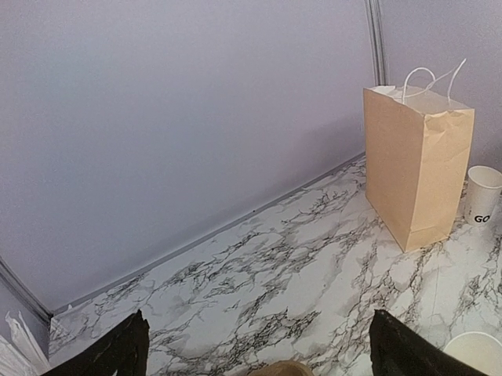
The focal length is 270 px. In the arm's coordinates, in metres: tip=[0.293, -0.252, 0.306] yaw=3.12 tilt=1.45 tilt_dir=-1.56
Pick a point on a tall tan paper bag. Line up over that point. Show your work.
Tall tan paper bag: at (419, 129)
Where the gripper would land: below the picture
Error right in the picture ≈ 0.234 m
Error up in the picture ≈ 0.283 m
Picture right, in the arm's axes = (cos(yaw), sin(yaw)) = (cos(3.12), sin(3.12)) = (-1.000, 0.022)
Picture up, in the arm's axes = (-sin(yaw), cos(yaw)) = (-0.022, -1.000)
Move = error right × picture right + error up × picture up = 0.234 × (-1.000, 0.022) + 0.283 × (-0.022, -1.000) = (-0.240, -0.278) m
New position = tip + move = (0.293, -0.252) + (-0.240, -0.278) = (0.053, -0.530) m
Distance to move = √((-0.240)² + (-0.278)²) = 0.367 m
Already lined up (within 0.02 m)? 0.367 ≥ 0.02, so no
